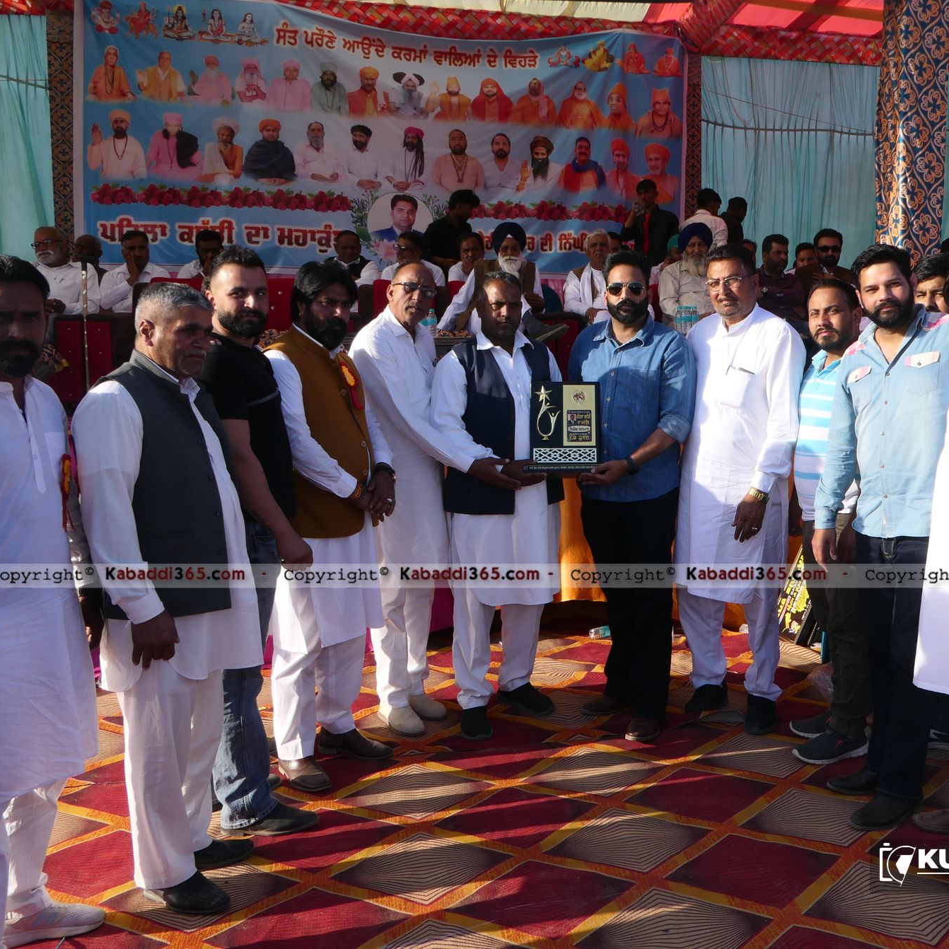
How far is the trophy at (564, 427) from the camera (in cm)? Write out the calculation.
Endpoints: (564, 382), (564, 473)
Physical size ≈ 32.0 cm
Size in pixels = 473 − 382 = 91 px
Focal length ≈ 1060 px
Depth = focal length × physical size ÷ size in pixels = 1060 × 32.0 ÷ 91 = 372.7 cm
